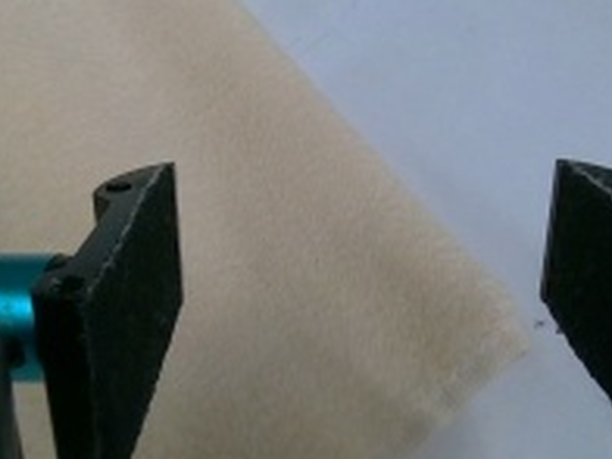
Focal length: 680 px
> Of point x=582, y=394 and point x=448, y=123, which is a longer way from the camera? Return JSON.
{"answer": "point x=448, y=123"}
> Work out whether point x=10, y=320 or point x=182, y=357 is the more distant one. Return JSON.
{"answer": "point x=182, y=357"}
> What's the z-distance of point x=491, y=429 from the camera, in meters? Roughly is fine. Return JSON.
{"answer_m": 0.15}
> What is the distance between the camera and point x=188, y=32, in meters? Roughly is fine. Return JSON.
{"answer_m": 0.20}
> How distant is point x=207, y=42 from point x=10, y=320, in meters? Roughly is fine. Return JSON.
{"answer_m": 0.14}
